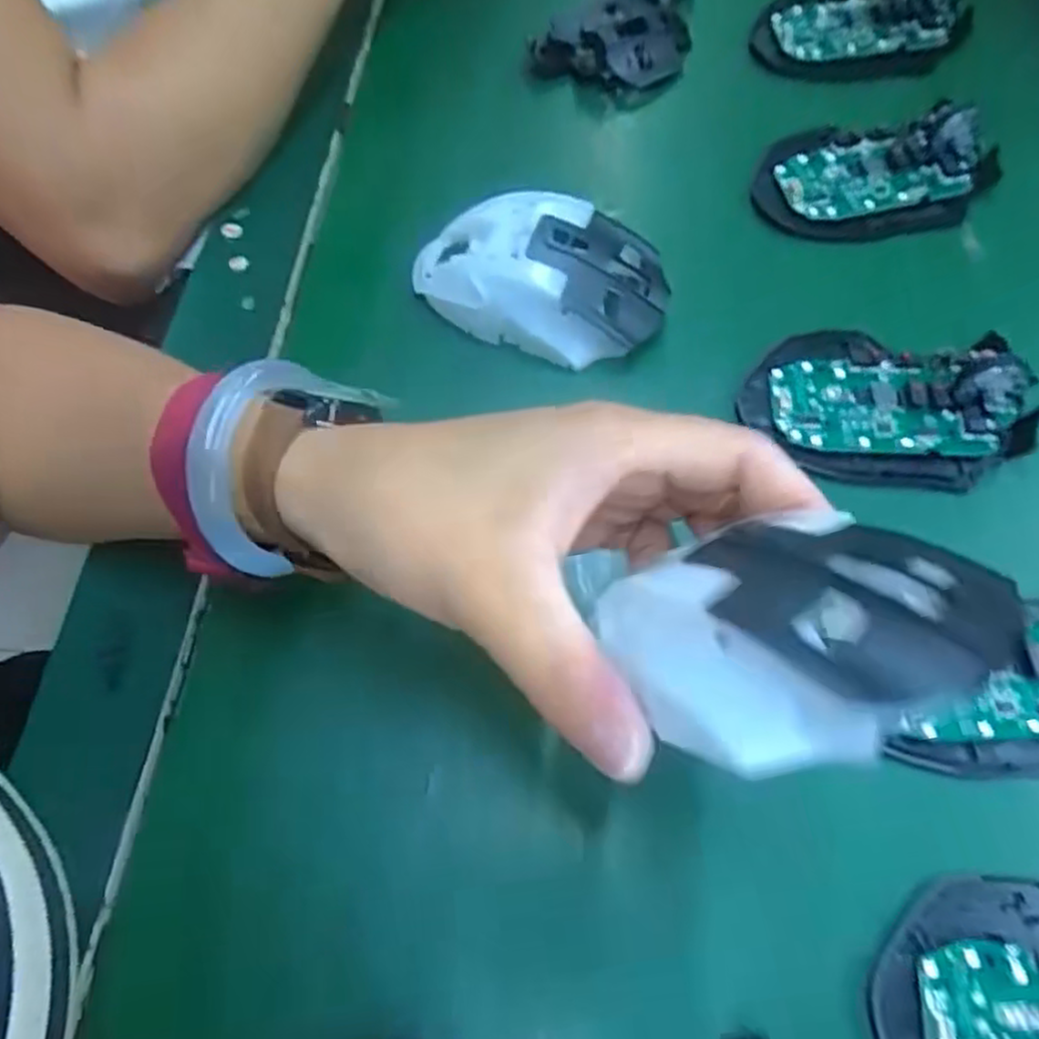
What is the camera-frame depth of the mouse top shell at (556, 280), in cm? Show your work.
Edge pixels: (421, 249), (663, 327)
True size across the view ≈ 11.5 cm
Apparent size = sqrt((663 - 421)^2 + (327 - 249)^2) = 254 px
Focal length ≈ 730 px
Depth = focal length * true size / apparent size = 730 * 11.5 / 254 = 33.1 cm
